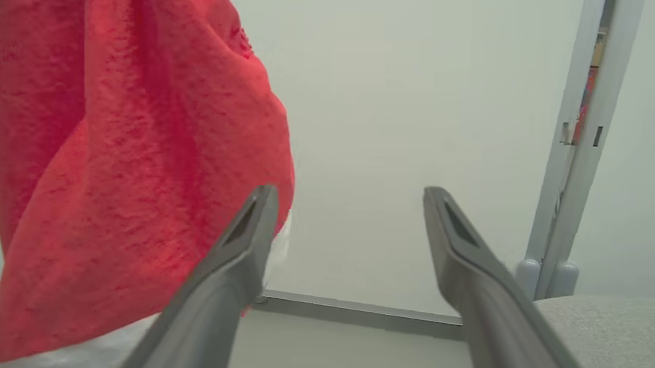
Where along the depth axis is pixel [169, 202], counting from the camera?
6.4 in.
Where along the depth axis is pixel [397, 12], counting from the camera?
23.7 in.
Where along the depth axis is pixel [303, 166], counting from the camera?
28.3 in.
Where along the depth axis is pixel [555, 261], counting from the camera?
26.5 in.
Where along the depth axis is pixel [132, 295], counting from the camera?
6.3 in.
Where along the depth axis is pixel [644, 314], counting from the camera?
14.5 in.
